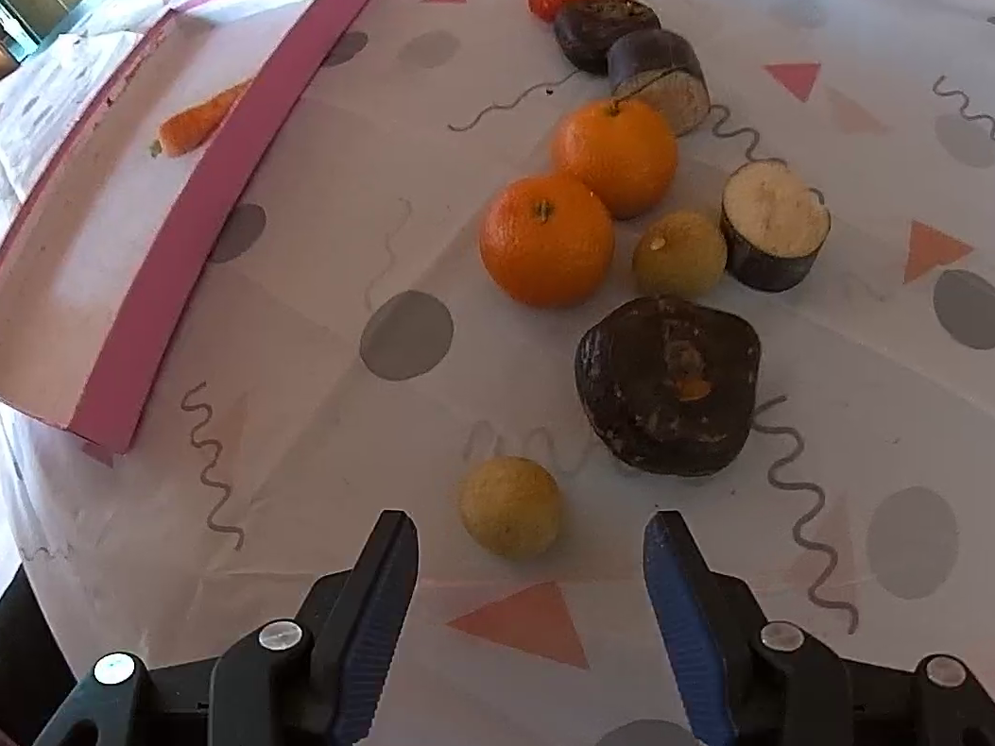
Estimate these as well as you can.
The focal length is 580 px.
1. depth of the pink tray
I need it in centimetres. Just the number.
23.6
2. Width of the dark brown fruit near [664, 372] please. I need it in centimetres. Just the number.
4.6
3. How far is the yellowish fruit near [506, 500] from where the picture was taken, in centimetres? Just the number.
13.7
4. How far should the jaws open to grab the yellowish fruit near [506, 500], in centimetres? Just the number.
2.6
5. distance from camera to the dark brown fruit near [664, 372], in centimetres? Just the number.
13.9
